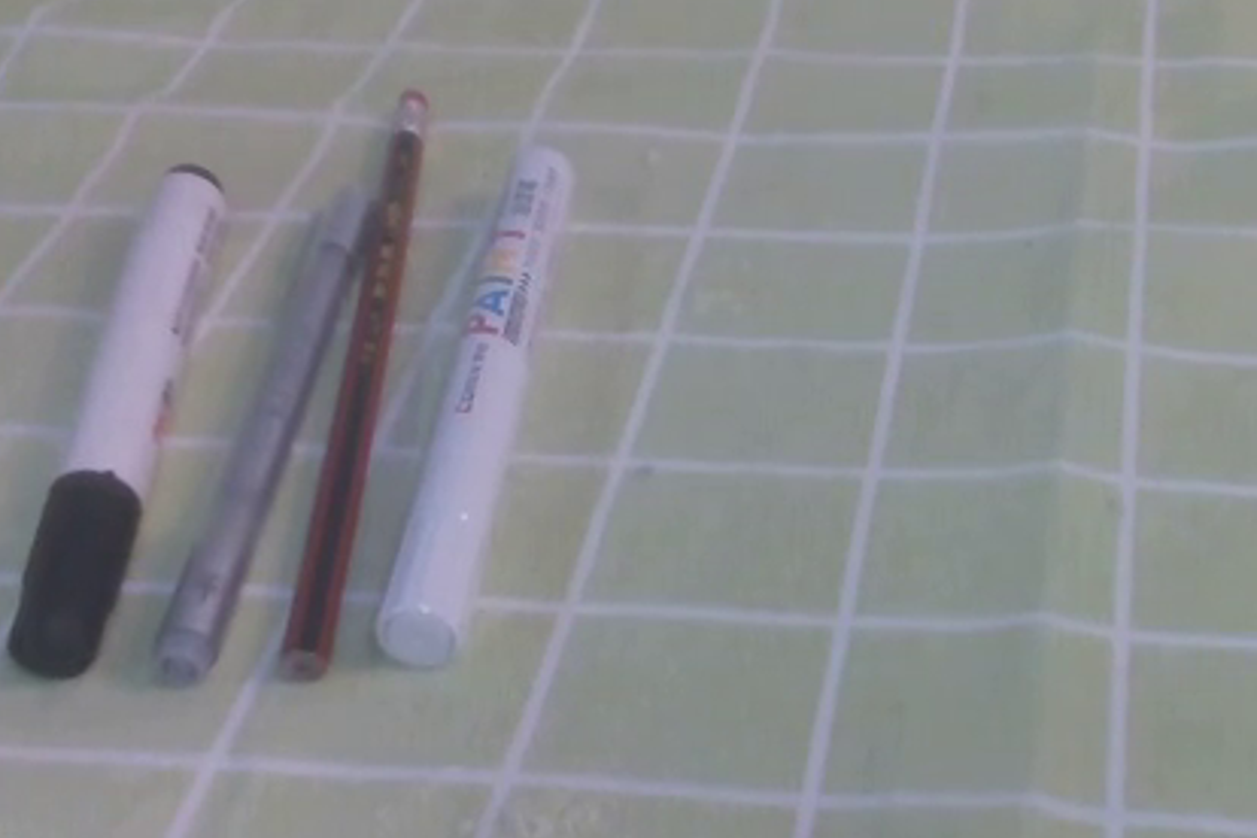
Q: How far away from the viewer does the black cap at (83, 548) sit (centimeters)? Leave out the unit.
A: 31.5
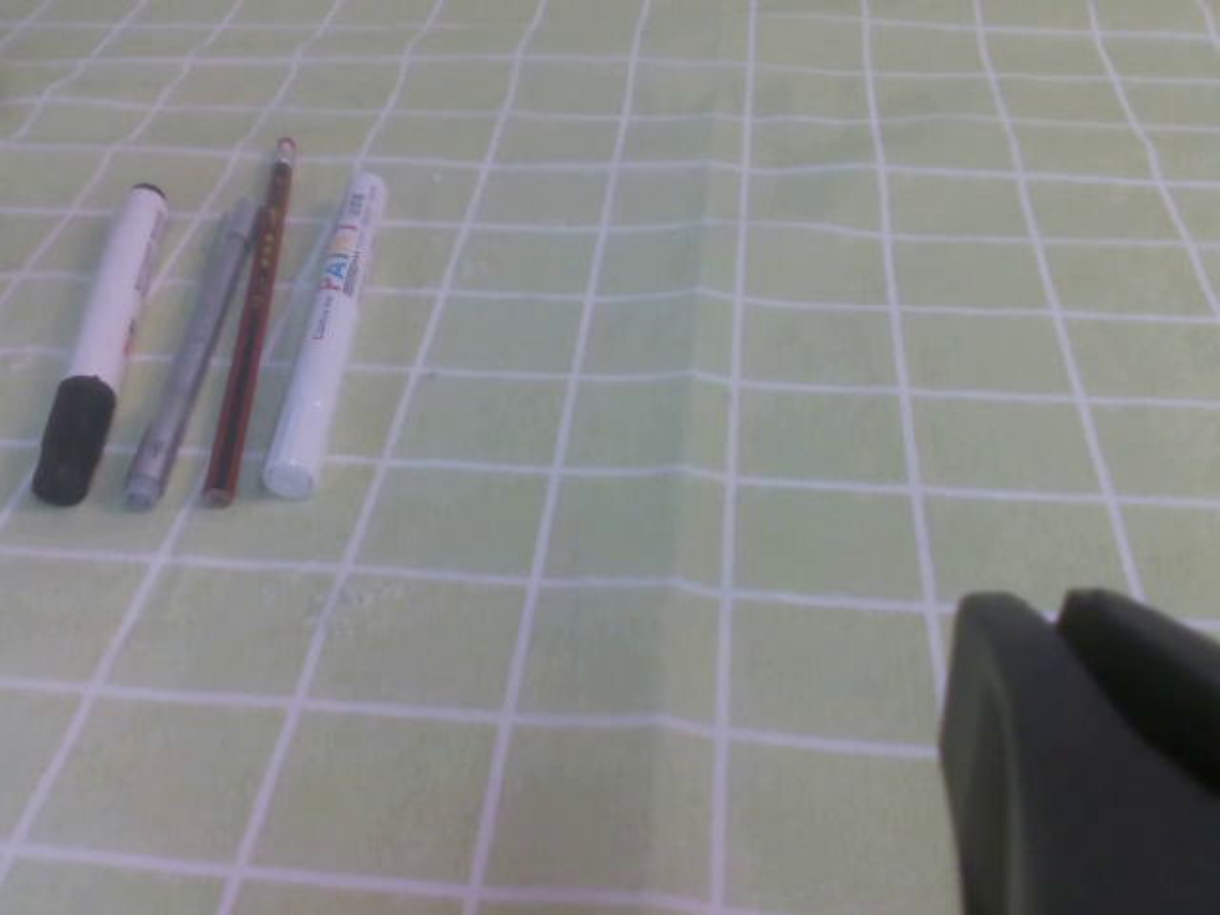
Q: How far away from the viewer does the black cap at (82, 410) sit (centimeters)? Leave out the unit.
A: 31.8
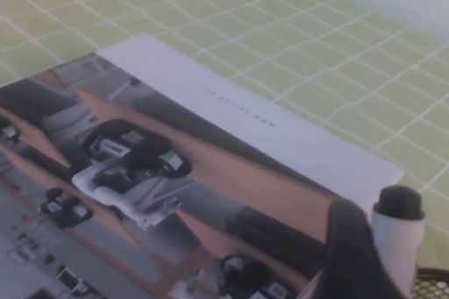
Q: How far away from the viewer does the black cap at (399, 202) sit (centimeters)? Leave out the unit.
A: 16.9
